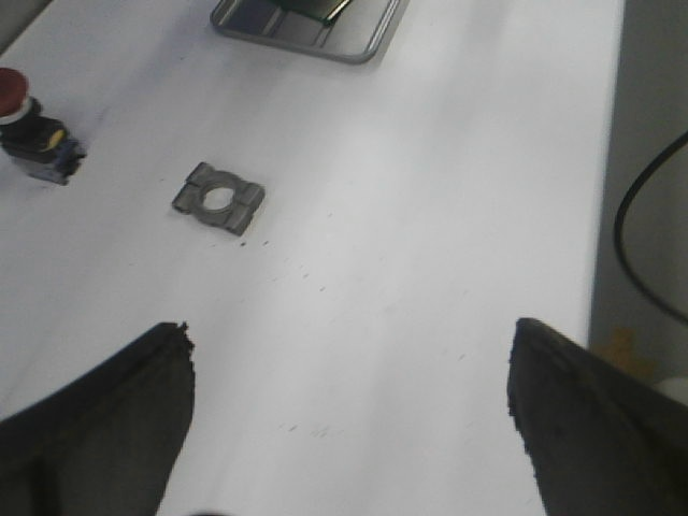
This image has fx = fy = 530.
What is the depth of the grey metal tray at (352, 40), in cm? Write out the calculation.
Physical size ≈ 13.9 cm
Edge pixels: (218, 31), (385, 31)
Apparent size = 385 - 218 = 167 px
Depth = focal length * physical size / apparent size = 530 * 13.9 / 167 = 44.1 cm
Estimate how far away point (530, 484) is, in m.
0.27
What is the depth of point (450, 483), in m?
0.27
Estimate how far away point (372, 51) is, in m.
0.42
